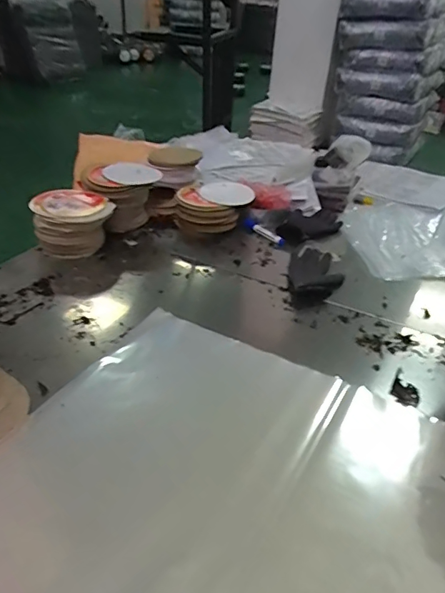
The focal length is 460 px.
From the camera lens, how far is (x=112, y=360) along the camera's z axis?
73.3 centimetres

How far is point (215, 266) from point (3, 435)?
55.9 centimetres

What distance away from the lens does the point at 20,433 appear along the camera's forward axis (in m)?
0.60

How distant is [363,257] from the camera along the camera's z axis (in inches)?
42.42

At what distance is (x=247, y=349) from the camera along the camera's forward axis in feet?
2.51

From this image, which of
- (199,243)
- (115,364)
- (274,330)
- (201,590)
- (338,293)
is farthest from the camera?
(199,243)

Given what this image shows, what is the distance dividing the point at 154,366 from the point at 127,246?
432 mm

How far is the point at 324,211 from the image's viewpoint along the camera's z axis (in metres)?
1.28

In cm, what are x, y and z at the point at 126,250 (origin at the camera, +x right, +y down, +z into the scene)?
(-21.6, -10.3, 105.4)

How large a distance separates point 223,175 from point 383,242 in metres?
0.56

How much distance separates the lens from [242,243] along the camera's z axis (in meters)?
1.11

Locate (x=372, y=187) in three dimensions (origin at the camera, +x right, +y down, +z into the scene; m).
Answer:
(0.469, -0.339, 1.468)

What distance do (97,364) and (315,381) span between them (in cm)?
34.7

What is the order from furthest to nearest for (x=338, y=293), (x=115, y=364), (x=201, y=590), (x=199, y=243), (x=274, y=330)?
1. (x=199, y=243)
2. (x=338, y=293)
3. (x=274, y=330)
4. (x=115, y=364)
5. (x=201, y=590)

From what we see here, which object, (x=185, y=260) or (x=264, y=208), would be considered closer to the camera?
(x=185, y=260)

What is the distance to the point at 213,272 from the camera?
0.99m

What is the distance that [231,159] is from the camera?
1.52 metres

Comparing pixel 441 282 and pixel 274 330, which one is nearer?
pixel 274 330

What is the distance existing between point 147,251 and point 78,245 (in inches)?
6.21

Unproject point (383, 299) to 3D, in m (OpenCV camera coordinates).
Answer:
(0.331, 0.007, 0.950)

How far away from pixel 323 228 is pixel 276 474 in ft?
2.48

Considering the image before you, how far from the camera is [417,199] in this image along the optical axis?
1.39m

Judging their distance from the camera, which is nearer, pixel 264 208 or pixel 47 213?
pixel 47 213
